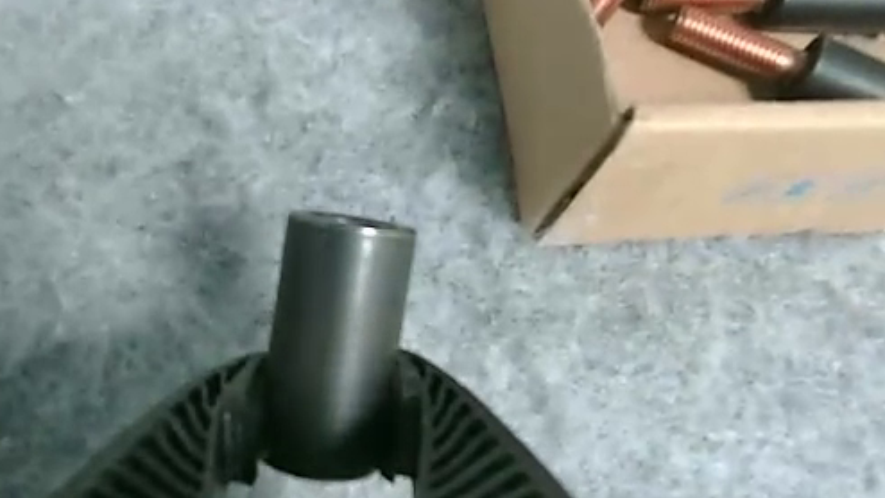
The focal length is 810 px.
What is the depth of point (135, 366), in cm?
14.8
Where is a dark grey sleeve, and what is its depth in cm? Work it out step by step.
Location: (341, 319)
Edges: (321, 478), (351, 215)
Size in the image = sqrt((351 - 321)**2 + (478 - 215)**2) = 265 px
True size ~ 3.8 cm
Depth = focal length * true size / size in the image = 810 * 3.8 / 265 = 11.6 cm
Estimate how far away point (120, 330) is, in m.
0.150
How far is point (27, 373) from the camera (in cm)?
14.6
